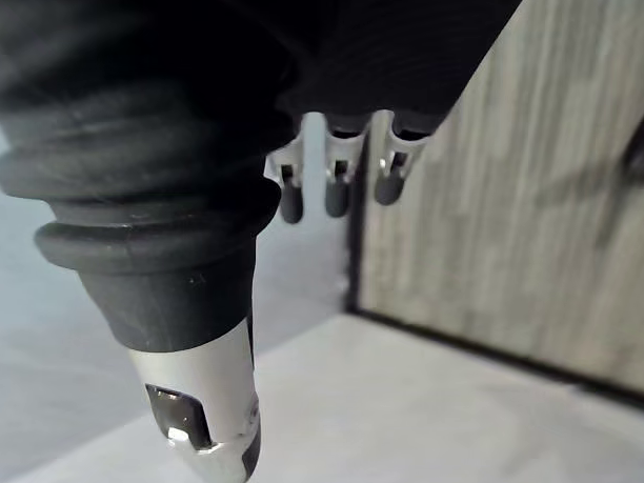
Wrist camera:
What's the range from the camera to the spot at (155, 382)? about 77 mm
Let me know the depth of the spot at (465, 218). about 623 mm
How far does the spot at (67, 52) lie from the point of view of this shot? about 38 mm
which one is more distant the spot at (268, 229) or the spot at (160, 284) the spot at (268, 229)
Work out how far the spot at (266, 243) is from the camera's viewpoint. about 594 mm
